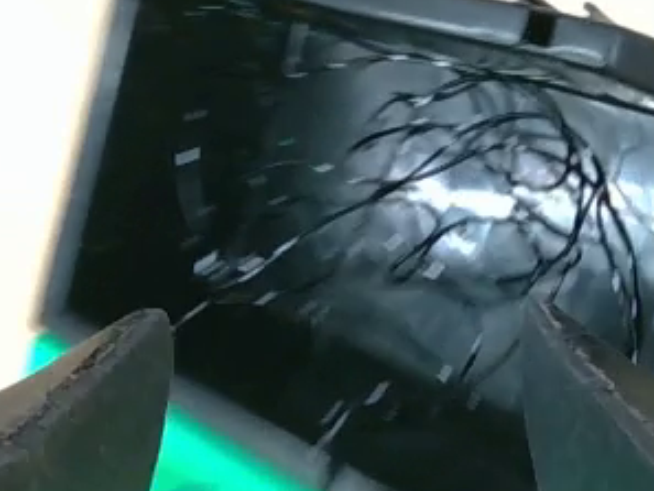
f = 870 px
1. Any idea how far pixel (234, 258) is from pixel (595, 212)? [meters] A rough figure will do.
Somewhere around 0.12 m.
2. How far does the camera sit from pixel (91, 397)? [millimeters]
111 mm, roughly.
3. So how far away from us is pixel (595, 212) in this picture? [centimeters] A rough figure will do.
Maybe 25 cm.
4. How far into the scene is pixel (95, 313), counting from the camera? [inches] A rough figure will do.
About 10 in.
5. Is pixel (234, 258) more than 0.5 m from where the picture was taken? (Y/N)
N
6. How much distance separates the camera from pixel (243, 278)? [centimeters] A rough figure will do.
30 cm from the camera.
